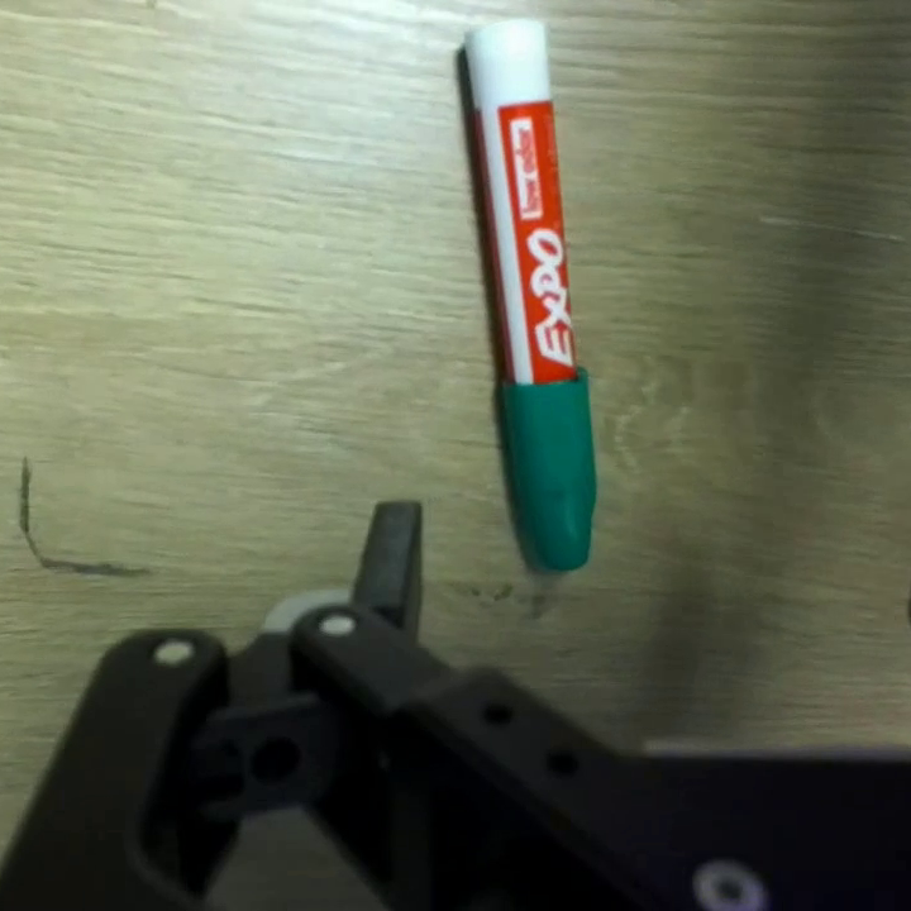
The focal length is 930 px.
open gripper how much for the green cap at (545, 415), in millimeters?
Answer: 21 millimeters wide.
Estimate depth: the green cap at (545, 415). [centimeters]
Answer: The depth is 22.6 centimeters.
